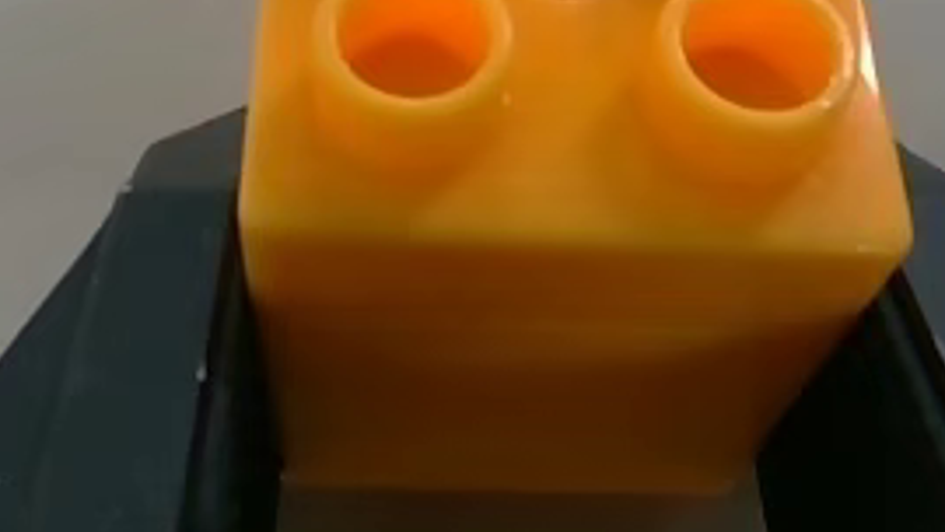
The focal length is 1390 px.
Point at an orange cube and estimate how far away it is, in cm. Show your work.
Location: (575, 197)
Opposite edges: (248, 105), (885, 117)
Span in the image = sqrt((885 - 248)^2 + (117 - 105)^2) = 637 px
Actual span: about 3.3 cm
Depth = focal length * actual span / span in the image = 1390 * 3.3 / 637 = 7.2 cm
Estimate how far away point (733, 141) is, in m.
0.066
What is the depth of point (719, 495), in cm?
8.3
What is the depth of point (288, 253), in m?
0.069
